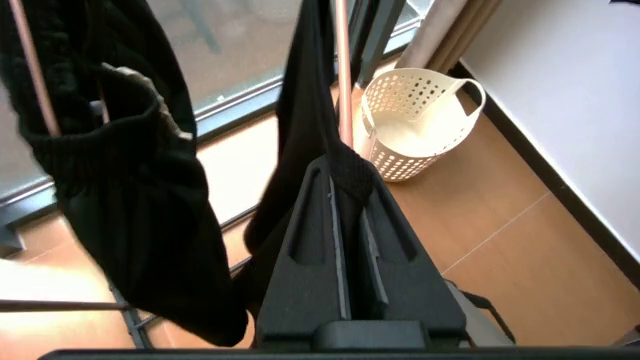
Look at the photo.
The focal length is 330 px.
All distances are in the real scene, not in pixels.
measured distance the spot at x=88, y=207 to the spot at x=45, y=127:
5.4 centimetres
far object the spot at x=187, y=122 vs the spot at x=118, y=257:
the spot at x=187, y=122
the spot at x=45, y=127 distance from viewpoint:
19.3 centimetres
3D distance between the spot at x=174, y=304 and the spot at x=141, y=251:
8.0 centimetres
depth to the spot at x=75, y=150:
18.6 centimetres
